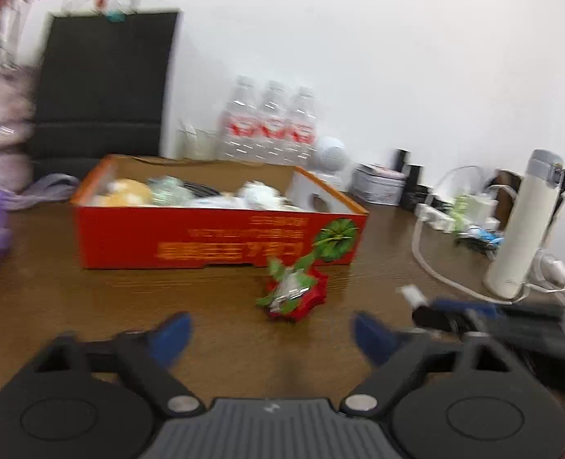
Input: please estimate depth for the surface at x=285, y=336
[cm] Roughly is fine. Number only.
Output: 25
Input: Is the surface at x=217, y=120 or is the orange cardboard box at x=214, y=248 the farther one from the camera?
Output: surface at x=217, y=120
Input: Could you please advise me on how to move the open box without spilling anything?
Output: Please keep it level and support it from both sides, since it is open at the top and has things inside.
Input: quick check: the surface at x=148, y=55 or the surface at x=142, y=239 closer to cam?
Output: surface at x=142, y=239
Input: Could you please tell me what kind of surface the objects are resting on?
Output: A brown tabletop
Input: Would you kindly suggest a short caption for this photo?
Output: Robot gripper facing a cluttered table
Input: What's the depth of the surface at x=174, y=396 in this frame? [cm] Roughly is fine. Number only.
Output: 6
